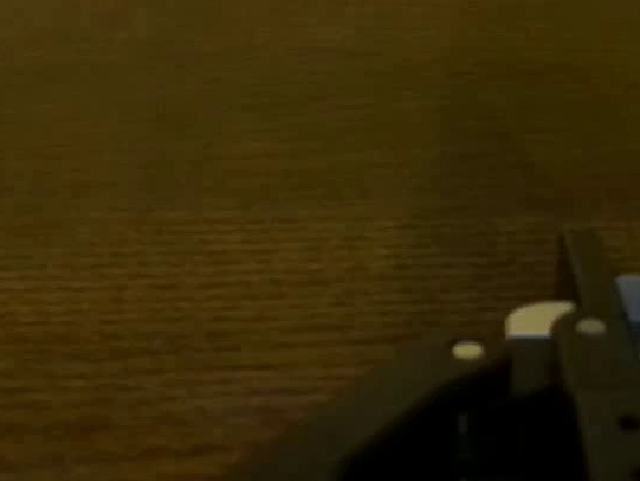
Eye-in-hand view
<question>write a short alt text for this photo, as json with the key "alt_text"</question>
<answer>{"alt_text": "a dim, blurry view of a brown wood-grain surface with a dark gripper at the lower right"}</answer>
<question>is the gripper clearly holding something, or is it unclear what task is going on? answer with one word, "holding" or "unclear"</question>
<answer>unclear</answer>
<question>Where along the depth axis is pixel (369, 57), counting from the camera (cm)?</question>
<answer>22.6 cm</answer>
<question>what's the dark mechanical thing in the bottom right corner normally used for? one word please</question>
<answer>gripping</answer>
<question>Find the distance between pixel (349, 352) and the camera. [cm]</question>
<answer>16.4 cm</answer>
